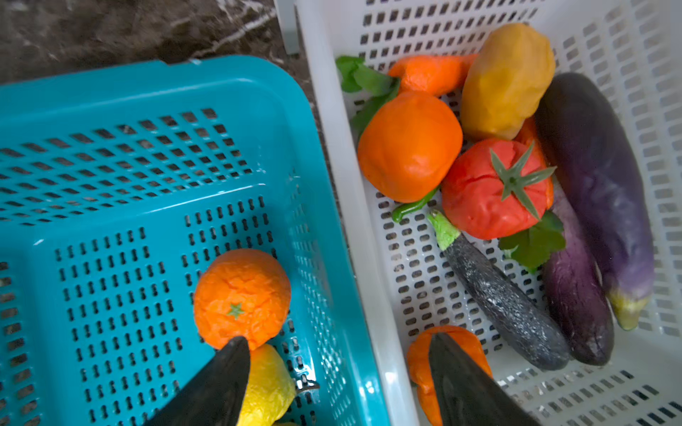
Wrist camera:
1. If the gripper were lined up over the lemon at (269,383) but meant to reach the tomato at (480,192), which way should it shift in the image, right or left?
right
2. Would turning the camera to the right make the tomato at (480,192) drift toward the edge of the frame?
no
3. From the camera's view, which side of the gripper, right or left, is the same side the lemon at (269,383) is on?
left
